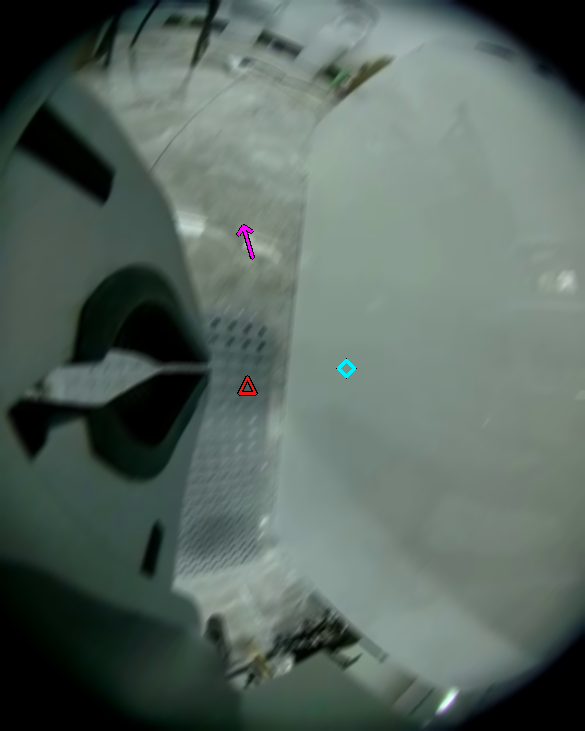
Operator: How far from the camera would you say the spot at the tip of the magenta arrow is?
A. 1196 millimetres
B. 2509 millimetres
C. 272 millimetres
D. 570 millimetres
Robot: C
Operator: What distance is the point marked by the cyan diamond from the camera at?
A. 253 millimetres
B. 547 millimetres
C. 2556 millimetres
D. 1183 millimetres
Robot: A
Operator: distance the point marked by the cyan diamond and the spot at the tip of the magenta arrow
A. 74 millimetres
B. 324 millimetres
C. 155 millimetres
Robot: B
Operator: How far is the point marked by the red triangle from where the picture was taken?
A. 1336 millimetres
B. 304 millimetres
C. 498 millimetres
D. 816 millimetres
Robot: B
